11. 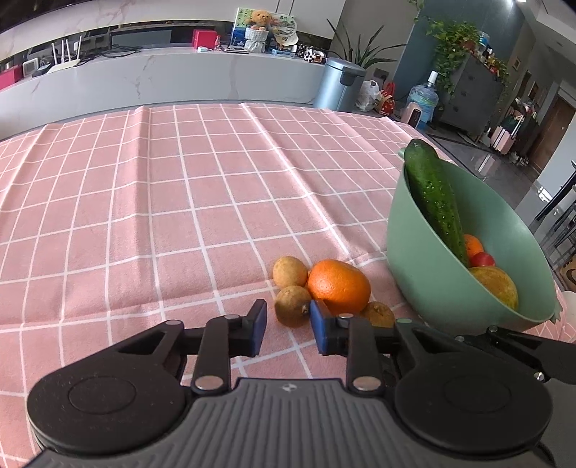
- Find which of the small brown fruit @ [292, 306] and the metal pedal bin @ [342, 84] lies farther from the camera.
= metal pedal bin
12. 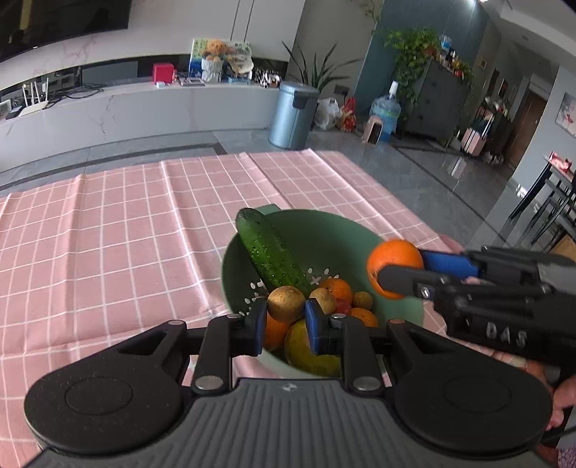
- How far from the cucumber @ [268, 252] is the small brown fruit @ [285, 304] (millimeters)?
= 90
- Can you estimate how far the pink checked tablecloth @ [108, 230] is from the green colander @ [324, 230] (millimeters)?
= 290
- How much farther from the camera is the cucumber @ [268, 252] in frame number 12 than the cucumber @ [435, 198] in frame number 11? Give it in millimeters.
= 48
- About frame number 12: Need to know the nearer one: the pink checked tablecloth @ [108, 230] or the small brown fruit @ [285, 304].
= small brown fruit
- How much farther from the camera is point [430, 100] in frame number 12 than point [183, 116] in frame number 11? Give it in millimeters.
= 1917
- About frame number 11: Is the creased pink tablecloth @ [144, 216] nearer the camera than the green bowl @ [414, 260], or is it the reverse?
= green bowl
